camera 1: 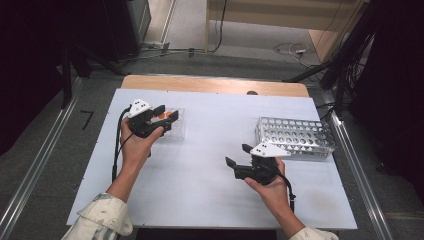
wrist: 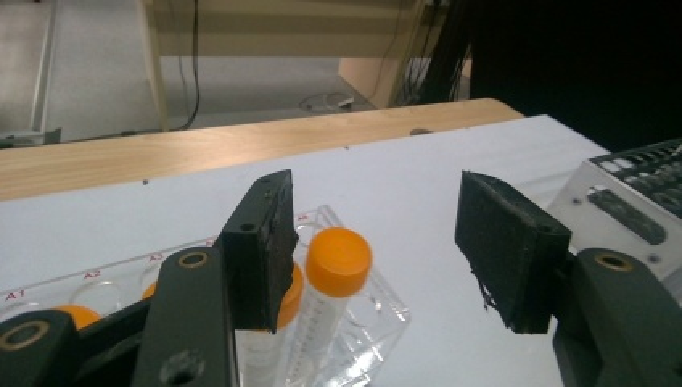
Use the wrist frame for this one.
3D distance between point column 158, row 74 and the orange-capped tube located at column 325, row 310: 59.7 in.
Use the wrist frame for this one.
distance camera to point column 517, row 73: 49.1 in.
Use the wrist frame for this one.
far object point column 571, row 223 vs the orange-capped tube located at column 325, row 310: Point column 571, row 223.
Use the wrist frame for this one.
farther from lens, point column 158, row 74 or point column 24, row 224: Point column 158, row 74.
